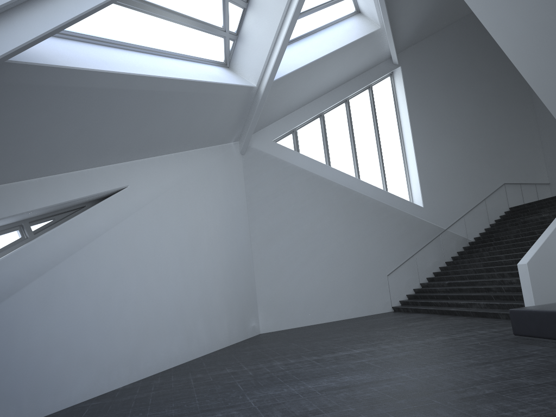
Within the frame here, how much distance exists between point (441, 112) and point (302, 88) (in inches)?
296

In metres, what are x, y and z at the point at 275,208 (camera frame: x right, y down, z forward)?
(-0.10, 0.01, 15.53)

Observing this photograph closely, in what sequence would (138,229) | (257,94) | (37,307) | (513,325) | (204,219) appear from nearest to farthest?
(37,307), (513,325), (138,229), (204,219), (257,94)

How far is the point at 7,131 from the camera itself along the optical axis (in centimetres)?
642

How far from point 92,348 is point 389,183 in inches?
544

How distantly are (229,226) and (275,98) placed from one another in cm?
440

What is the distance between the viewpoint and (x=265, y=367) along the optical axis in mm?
8490

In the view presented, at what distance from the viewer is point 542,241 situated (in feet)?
37.3

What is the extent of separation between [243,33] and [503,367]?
1023 centimetres

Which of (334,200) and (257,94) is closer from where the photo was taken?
(257,94)

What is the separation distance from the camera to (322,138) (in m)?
17.7

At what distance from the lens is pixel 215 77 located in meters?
11.6

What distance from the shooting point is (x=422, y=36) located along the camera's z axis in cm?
2020

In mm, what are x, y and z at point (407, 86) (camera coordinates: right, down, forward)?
(5270, -4961, 19597)

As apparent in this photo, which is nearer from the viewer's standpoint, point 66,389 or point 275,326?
point 66,389

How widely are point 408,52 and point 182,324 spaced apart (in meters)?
15.1

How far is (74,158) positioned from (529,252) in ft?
32.4

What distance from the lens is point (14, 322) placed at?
21.0 ft

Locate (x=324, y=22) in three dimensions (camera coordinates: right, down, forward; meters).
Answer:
(1.55, -6.21, 16.07)

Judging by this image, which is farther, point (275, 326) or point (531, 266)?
point (275, 326)

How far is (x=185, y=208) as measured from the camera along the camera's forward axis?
11.3m

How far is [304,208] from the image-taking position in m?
16.1

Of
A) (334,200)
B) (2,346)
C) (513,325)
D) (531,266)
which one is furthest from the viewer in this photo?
(334,200)
